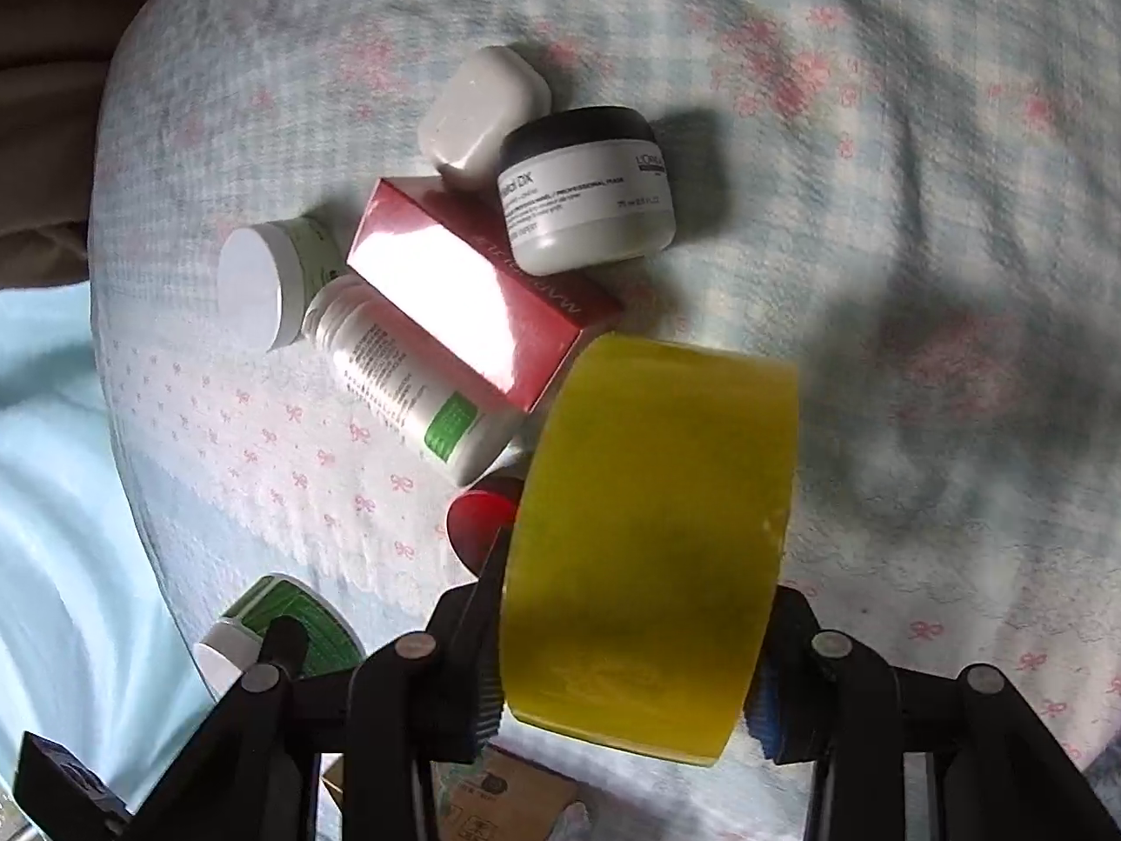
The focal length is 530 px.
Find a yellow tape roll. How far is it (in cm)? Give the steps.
Location: (643, 569)
Edges: (517, 519), (778, 571)
Apparent size = sqrt((778 - 517)^2 + (571 - 519)^2) = 266 px
Actual size ≈ 4.2 cm
Depth = focal length * actual size / apparent size = 530 * 4.2 / 266 = 8.4 cm
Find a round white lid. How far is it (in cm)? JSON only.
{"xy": [261, 298], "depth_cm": 22.1}
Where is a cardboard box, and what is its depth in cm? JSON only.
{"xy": [430, 247], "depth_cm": 18.4}
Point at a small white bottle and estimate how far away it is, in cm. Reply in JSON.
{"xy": [387, 361], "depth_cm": 20.4}
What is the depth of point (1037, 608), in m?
0.16
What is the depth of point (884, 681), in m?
0.07
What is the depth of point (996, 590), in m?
0.17
